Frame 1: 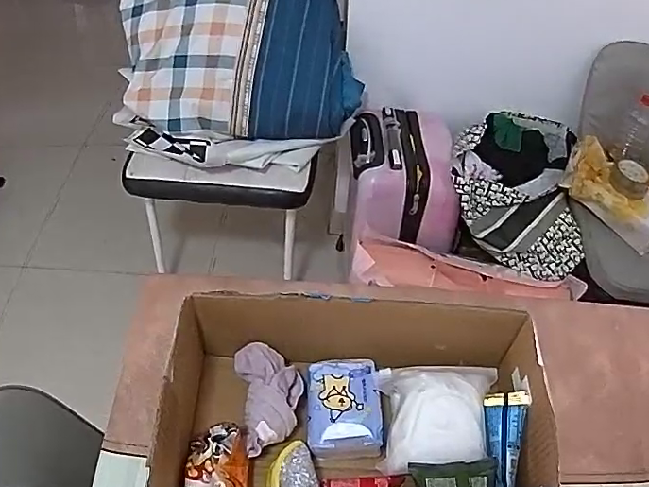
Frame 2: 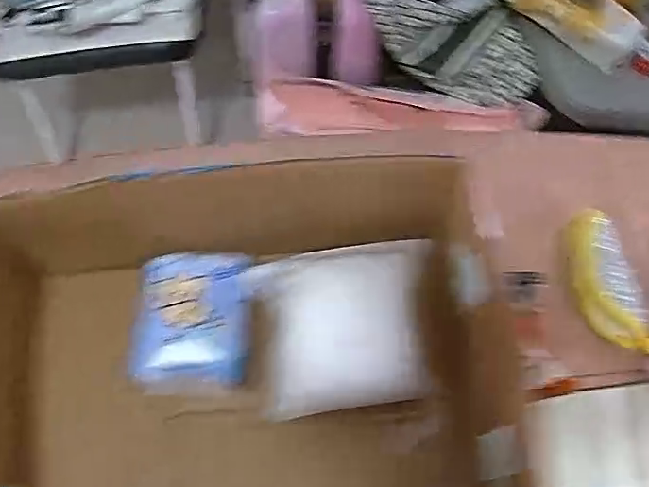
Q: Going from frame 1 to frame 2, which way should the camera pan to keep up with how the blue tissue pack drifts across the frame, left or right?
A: left
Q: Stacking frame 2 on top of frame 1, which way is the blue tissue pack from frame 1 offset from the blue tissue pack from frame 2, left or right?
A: right
